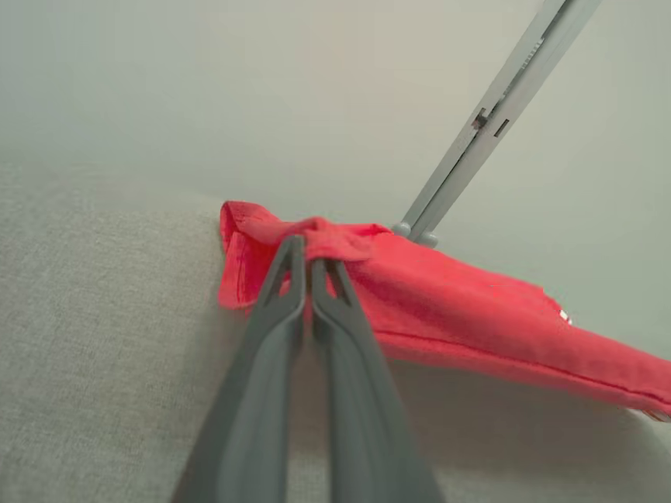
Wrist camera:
[INFO] camera range gap the spot at pixel (x=444, y=202) over the spot at pixel (x=177, y=151): 5.1 in
[INFO] the spot at pixel (x=624, y=422) observed depth: 14.6 in
[INFO] camera range to the spot at pixel (x=150, y=490): 6.6 in
[INFO] the spot at pixel (x=538, y=142) distance from lens: 28.3 in
[INFO] the spot at pixel (x=228, y=98) observed depth: 23.8 in
